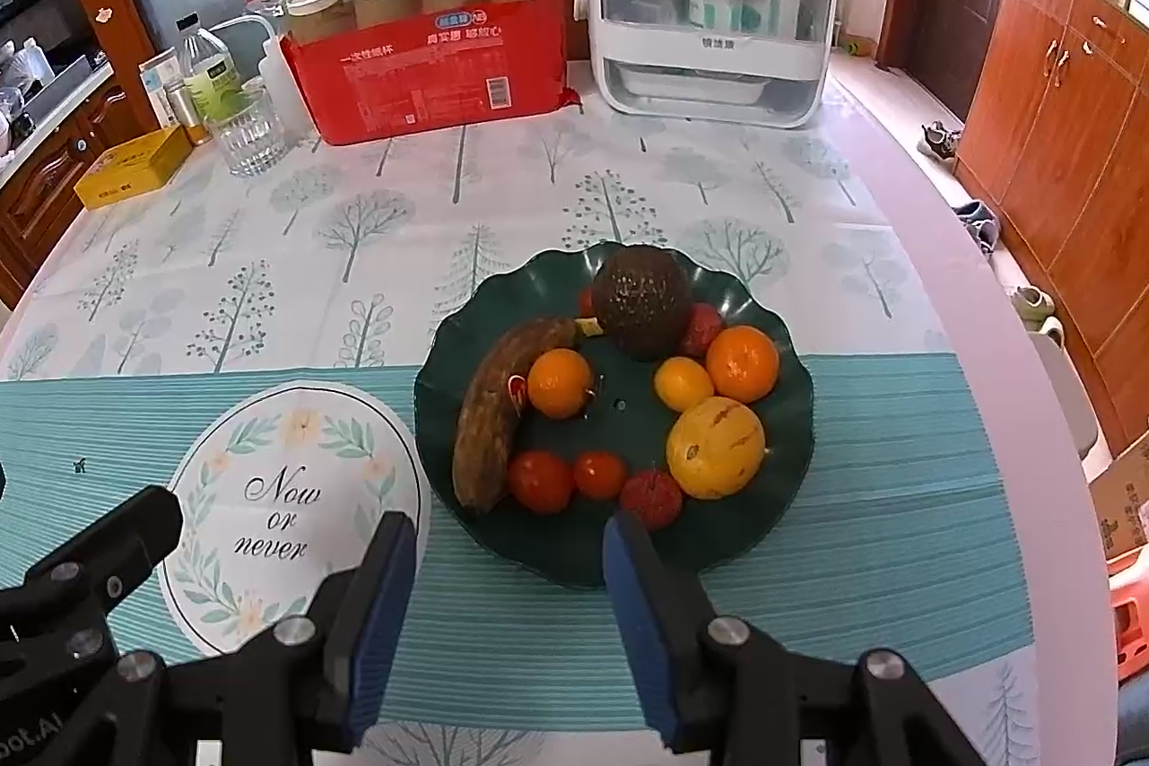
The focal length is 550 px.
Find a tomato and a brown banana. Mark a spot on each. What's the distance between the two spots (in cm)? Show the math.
Tomato: pixel (539, 480), depth ≈ 28.6 cm
Brown banana: pixel (489, 415), depth ≈ 30.0 cm
Gap across the image ≈ 4.3 cm
Depth gap = 30.0 - 28.6 = 1.4 cm
Distance = sqrt(gap across the image^2 + depth gap^2) = sqrt(4.3^2 + 1.4^2) = 4.5 cm
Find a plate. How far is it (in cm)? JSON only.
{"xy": [623, 419], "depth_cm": 32.4}
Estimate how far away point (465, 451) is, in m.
0.29
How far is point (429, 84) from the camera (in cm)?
51.0
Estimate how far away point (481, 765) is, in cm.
22.9
